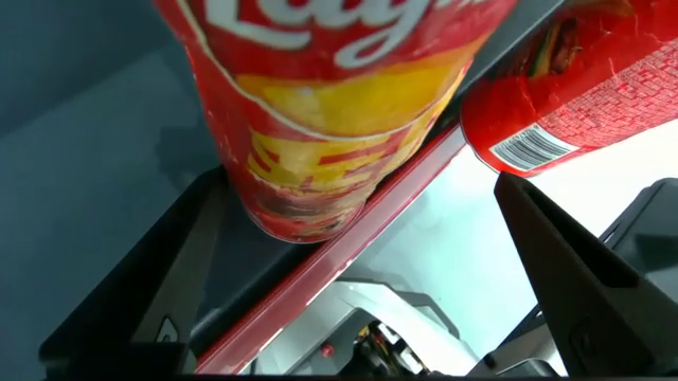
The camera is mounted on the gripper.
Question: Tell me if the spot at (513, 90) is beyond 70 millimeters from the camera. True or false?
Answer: True

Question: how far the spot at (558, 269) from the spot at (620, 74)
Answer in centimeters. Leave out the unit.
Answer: 7.0

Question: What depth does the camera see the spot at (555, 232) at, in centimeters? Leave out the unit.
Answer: 9.2

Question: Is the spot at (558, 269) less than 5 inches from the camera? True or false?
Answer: True

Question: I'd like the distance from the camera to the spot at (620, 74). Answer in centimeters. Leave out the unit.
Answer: 10.9

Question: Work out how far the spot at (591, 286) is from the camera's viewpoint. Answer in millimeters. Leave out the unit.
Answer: 77

